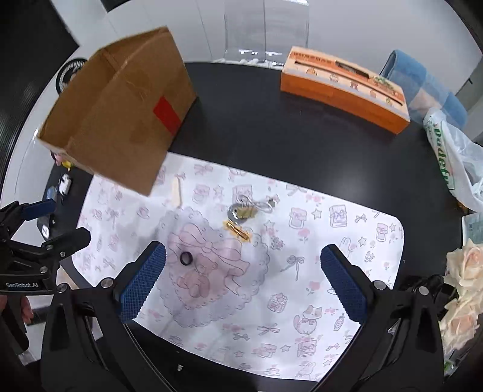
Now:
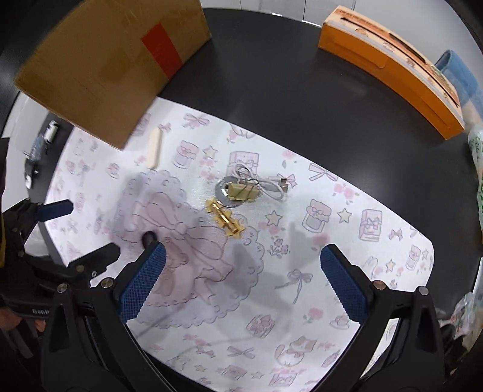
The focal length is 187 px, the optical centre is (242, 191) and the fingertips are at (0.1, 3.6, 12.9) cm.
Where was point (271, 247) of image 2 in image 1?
[271, 244]
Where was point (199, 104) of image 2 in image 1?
[202, 155]
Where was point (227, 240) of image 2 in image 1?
[241, 245]
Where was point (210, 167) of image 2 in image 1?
[221, 200]
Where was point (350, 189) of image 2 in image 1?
[317, 195]
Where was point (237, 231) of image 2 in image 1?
[247, 238]
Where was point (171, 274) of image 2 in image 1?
[206, 279]
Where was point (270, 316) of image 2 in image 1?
[282, 293]
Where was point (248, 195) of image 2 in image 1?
[250, 213]
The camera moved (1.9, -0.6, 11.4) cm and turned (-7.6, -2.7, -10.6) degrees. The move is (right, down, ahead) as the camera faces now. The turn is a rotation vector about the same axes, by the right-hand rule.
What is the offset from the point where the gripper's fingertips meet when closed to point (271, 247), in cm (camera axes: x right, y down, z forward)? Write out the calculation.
Match in image 1: (271, 244)
Lens distortion: small
Without the rotation = (271, 244) rotated by (7.6, 2.7, 10.6) degrees = (271, 224)
Disparity in y = 224 - 247 = -23 px
Pixels from centre = 224 - 191 = 33 px
Depth = (focal length * move down - pixels from centre * move ahead) / disparity = (187 * (-0.6) - 33 * 11.4) / (-23) = (-112.2 - 376.2) / (-23) = -488.4 / (-23) = 21.2 cm
Right of the camera: about 3.4 cm
Down from the camera: about 6.7 cm
From the fingertips = (right, down, depth) - fingertips = (3.4, 6.7, 21.2) - (0.1, 3.6, 12.9) = (3.3, 3.1, 8.3) cm
Between the fingers? no
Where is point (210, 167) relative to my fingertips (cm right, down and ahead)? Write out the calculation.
Match in image 1: (221, 200)
Lens distortion: small
Without the rotation = (221, 200) rotated by (7.6, 2.7, 10.6) degrees = (231, 172)
Disparity in x = 231 - 210 = 21 px
Pixels from centre = 231 - 242 = -11 px
Depth = (focal length * move right - pixels from centre * move ahead) / disparity = (187 * 1.9 - (-11) * 11.4) / 21 = (355.3 - (-125.4)) / 21 = 480.7 / 21 = 22.9 cm
Right of the camera = (x - centre x) * depth / focal length = (210 - 242) * 22.9 / 187 = -3.9 cm
Down from the camera = (y - centre y) * depth / focal length = (167 - 191) * 22.9 / 187 = -2.9 cm
From the fingertips = (right, down, depth) - fingertips = (-3.9, -2.9, 22.9) - (0.1, 3.6, 12.9) = (-4.0, -6.5, 10.0) cm
Between the fingers? no
